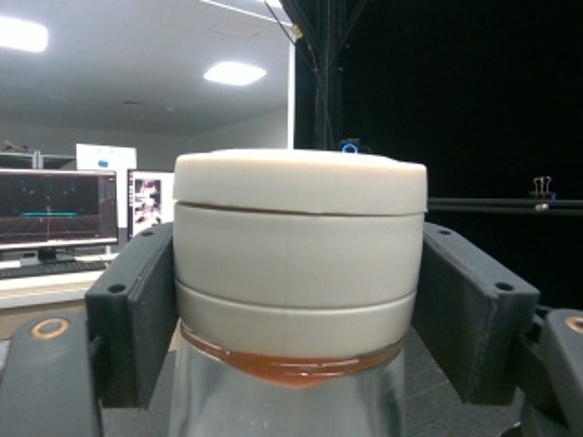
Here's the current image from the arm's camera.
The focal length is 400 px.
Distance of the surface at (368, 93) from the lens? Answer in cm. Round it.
127
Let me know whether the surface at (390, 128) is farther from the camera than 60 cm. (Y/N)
Y.
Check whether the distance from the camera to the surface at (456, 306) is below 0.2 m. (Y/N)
Y.
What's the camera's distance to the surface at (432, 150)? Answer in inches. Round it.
45
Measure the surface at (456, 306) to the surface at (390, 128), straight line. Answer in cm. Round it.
121
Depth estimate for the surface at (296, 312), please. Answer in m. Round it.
0.07
